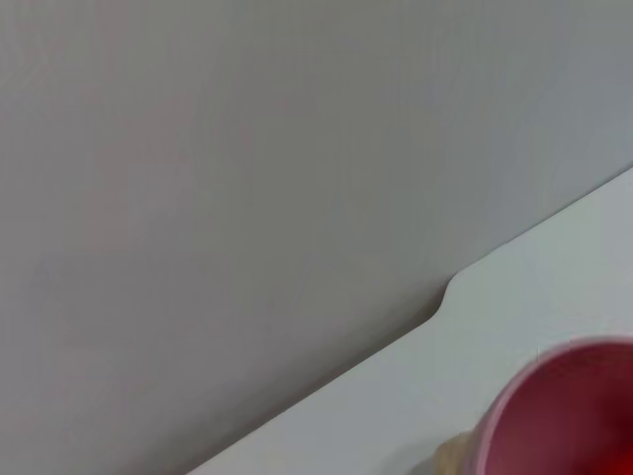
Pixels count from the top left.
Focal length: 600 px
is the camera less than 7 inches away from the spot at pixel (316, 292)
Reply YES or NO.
NO

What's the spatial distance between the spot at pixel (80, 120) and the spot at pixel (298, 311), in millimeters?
207 millimeters

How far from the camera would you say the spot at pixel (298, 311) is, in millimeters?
415 millimeters

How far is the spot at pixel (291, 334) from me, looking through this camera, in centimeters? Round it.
42 centimeters

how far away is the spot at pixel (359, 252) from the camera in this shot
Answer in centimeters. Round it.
42 centimeters

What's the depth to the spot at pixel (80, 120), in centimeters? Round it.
26 centimeters

